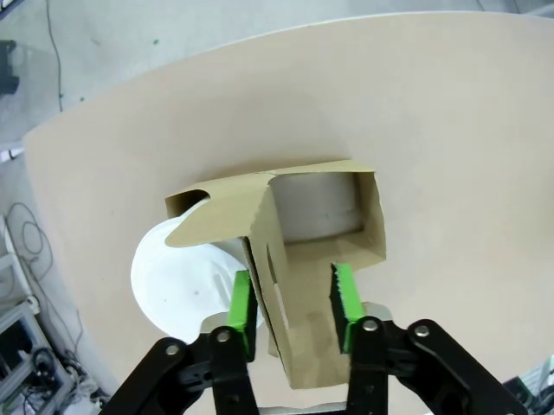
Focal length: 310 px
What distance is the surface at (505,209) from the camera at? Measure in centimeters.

34.8 cm

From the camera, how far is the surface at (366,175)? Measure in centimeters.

31.1 cm

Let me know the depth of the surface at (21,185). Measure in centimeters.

130.7 cm

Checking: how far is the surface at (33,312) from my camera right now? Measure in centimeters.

139.7 cm

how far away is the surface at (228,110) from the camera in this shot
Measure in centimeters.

32.9 cm

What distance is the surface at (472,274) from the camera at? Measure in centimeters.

36.6 cm

